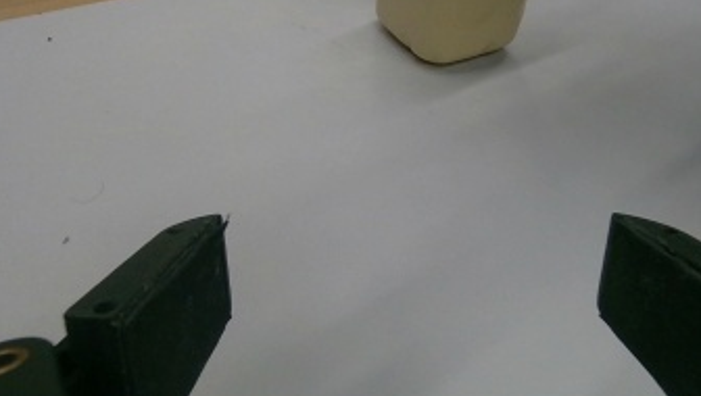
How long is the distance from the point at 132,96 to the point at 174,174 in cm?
7.3

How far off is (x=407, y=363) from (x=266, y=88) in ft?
0.61

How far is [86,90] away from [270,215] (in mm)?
148

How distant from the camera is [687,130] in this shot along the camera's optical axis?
0.890 ft

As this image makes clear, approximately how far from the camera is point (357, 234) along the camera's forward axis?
20.8 cm

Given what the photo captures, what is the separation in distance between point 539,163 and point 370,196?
0.10 meters

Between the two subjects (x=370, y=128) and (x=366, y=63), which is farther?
(x=366, y=63)

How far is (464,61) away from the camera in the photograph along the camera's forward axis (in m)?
0.31

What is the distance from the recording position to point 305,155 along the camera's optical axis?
24.2cm

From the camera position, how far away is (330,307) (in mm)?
183

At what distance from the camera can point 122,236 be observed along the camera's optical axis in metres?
0.20

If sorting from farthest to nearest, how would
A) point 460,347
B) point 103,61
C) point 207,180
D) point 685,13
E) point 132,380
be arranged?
point 685,13
point 103,61
point 207,180
point 460,347
point 132,380

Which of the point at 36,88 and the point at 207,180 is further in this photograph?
the point at 36,88

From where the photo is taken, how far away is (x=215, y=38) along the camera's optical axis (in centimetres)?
31.5

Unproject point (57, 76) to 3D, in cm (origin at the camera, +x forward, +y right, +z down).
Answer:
(27.8, -17.5, -7.3)

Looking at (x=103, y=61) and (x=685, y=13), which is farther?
(x=685, y=13)

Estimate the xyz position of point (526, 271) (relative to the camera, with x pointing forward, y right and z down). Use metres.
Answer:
(0.197, 0.078, 0.033)

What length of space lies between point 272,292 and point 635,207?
0.610 ft

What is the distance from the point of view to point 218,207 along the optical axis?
216mm

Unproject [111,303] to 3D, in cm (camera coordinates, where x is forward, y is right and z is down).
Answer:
(6.5, -3.4, 1.5)

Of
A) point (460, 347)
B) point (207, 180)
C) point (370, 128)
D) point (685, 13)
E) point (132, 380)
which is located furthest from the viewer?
point (685, 13)

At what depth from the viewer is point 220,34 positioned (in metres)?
0.32

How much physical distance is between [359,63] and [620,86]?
0.580 feet
